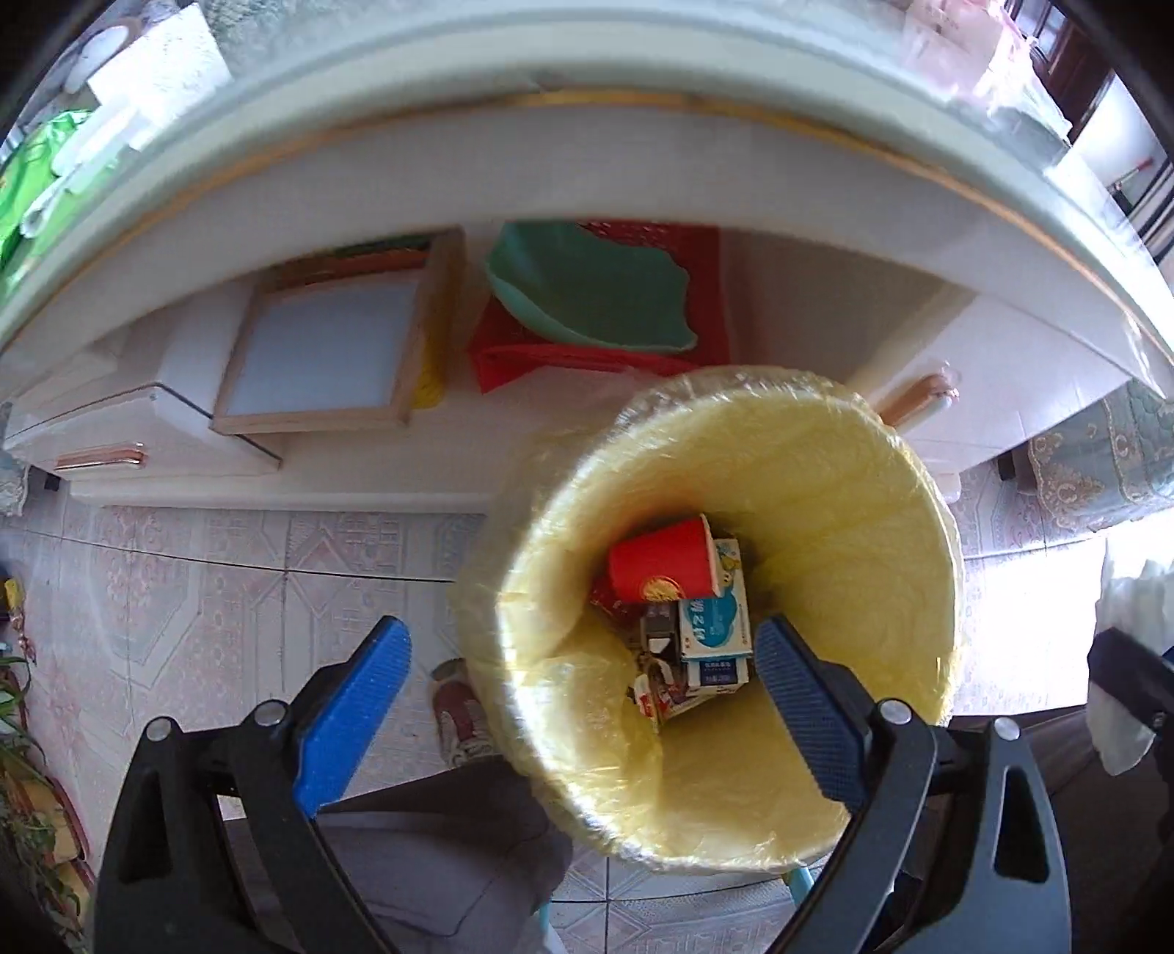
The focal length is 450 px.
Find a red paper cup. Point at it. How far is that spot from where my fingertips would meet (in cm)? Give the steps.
Where the fingertips would meet: at (580, 611), depth: about 13.1 cm
Red paper cup: at (666, 564), depth: about 35.8 cm
Ahead = object depth - fingertip depth = 35.8 - 13.1 = 22.7 cm
Right of the fingertips: about 6.9 cm
Down from the fingertips: about 2.2 cm
Total distance = sqrt(ahead^2 + right^2 + down^2) = sqrt(22.7^2 + 6.9^2 + 2.2^2) = 23.8 cm
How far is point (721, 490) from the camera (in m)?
0.33
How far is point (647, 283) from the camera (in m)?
0.41
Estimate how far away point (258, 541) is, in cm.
48.7
